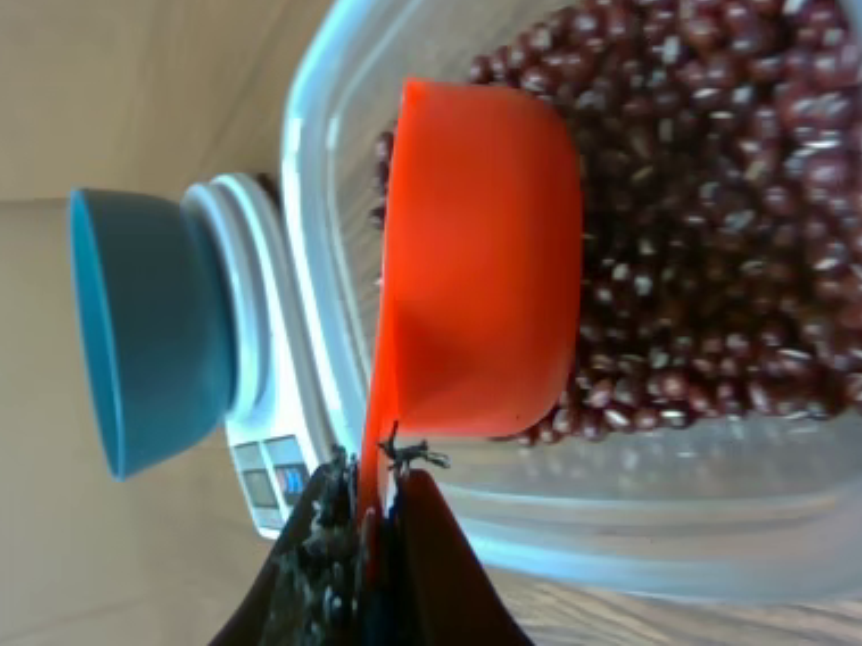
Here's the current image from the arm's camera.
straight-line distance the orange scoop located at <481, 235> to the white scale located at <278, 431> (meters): 0.323
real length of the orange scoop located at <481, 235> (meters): 0.056
